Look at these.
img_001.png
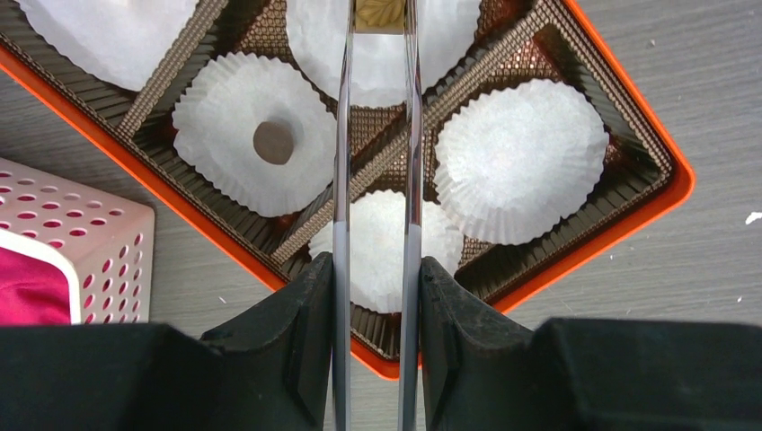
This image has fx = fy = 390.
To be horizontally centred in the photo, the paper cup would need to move left.
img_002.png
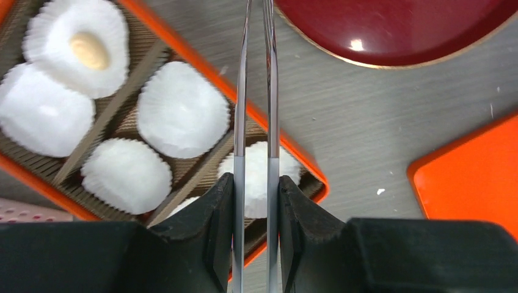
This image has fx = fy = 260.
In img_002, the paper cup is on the left.
